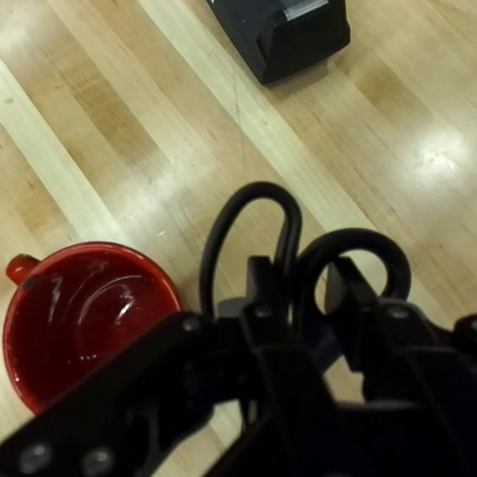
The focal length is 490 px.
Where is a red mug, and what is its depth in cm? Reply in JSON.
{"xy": [96, 293], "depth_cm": 29.7}
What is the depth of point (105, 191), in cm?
33.6
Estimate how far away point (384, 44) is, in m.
0.336
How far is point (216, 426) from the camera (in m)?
0.299
